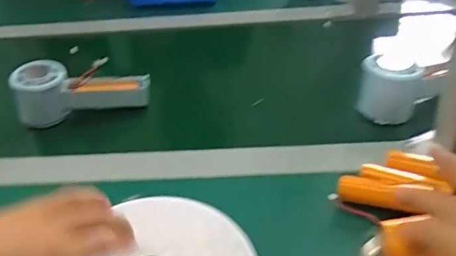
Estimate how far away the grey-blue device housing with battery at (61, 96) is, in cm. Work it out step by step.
Edge pixels: (15, 104), (149, 75)
Physical size ~ 16.3 cm
Size in pixels = sqrt((149 - 15)**2 + (104 - 75)**2) = 137 px
Focal length ~ 480 px
Distance = focal length * physical size / size in pixels = 480 * 16.3 / 137 = 57.1 cm
